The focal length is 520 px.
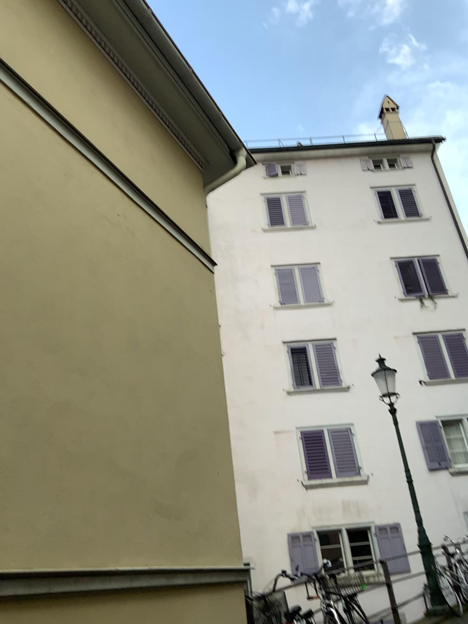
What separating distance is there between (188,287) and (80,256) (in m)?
1.55

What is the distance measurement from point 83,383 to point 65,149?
1713 millimetres

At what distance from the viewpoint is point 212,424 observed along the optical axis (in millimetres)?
4535

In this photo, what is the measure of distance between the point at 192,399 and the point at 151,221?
1.59 m

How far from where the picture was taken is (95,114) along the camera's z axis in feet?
13.9

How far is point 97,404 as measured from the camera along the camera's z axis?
10.5 ft

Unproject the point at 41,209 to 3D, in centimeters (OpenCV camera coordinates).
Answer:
(-122, -63, 328)

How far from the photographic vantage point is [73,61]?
419 cm

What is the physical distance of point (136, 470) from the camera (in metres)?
3.35

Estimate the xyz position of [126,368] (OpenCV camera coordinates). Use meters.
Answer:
(-0.75, 0.40, 3.59)

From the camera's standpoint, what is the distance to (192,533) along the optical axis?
147 inches

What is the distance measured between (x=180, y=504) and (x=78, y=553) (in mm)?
1076

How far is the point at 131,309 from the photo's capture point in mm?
3869

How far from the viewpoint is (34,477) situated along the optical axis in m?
2.59

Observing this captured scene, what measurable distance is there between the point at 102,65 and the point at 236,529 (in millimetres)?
4209

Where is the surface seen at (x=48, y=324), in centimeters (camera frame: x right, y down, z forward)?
(-108, 8, 303)

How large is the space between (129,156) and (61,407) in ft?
8.32

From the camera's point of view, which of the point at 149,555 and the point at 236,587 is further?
the point at 236,587

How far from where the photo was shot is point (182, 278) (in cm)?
489
